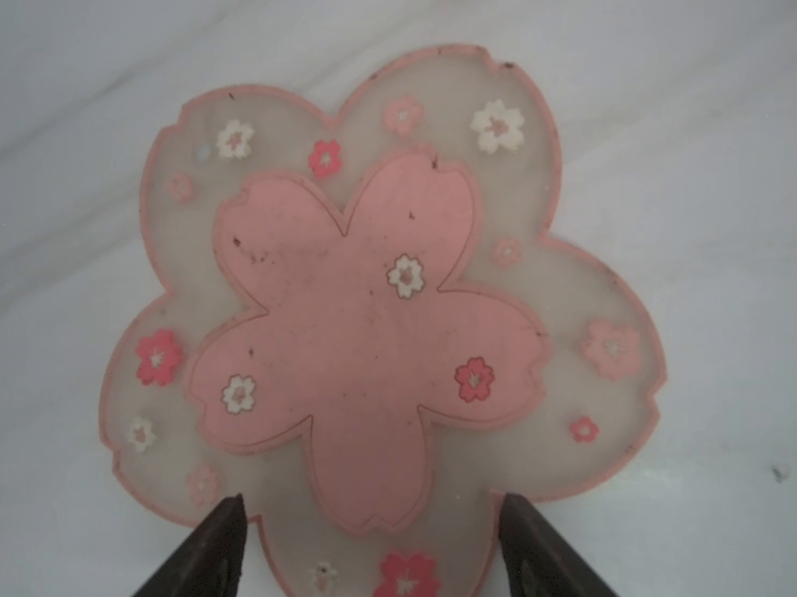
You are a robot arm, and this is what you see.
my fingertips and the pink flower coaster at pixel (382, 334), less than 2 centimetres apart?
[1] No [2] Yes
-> [1]
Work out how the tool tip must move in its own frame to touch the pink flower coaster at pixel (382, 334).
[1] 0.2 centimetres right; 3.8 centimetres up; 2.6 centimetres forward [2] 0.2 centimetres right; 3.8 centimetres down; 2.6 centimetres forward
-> [1]
